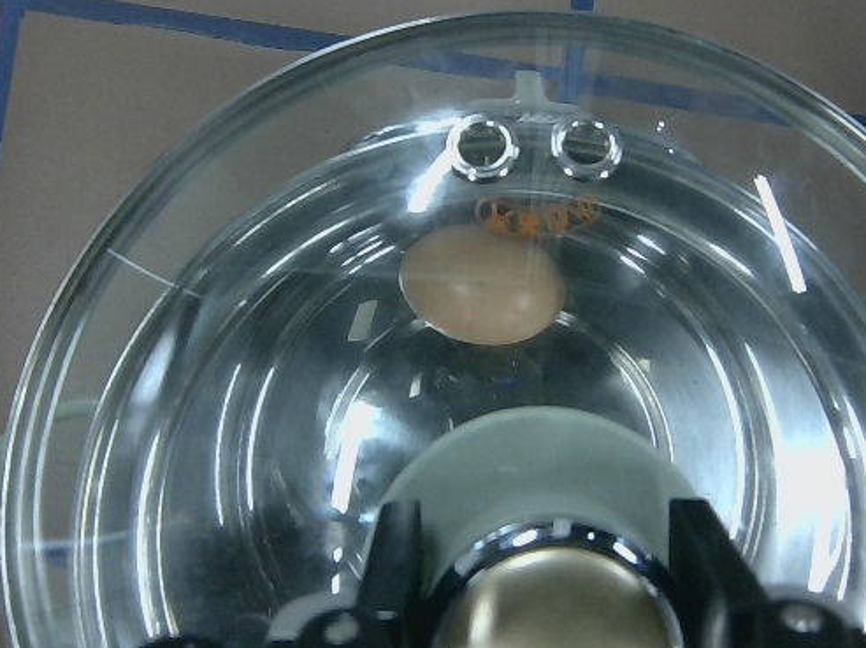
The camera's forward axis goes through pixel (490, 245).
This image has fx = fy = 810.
[request] Roughly where is the lid relative to the camera, in cm? Use x right, y down, z forward for the axes and give x, y, z.
[reply] 7.0, -0.5, 24.0
[request] What is the 3D position of the tan egg relative to the camera, given as x, y, z in cm with axes x right, y down, z forward?
[reply] -0.2, 1.4, 27.7
